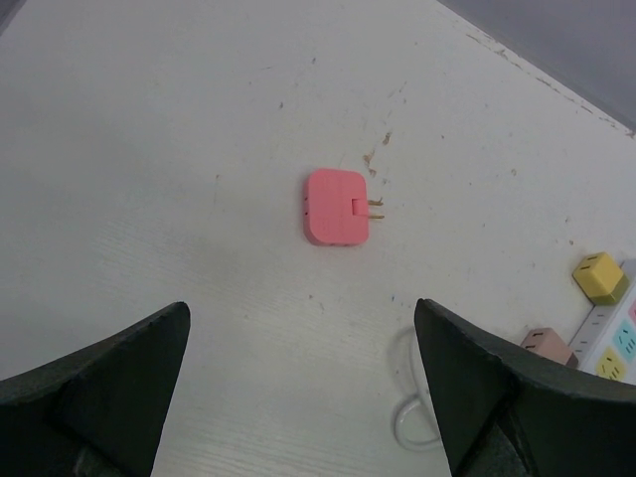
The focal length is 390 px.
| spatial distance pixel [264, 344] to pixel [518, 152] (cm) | 35.3 |
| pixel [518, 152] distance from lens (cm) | 44.1 |
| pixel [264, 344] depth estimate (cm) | 30.0 |
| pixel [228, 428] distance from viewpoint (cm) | 27.9 |
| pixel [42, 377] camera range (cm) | 8.1 |
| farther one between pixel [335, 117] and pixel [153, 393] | pixel [335, 117] |
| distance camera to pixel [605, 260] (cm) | 42.5 |
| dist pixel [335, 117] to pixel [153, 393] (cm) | 30.3 |
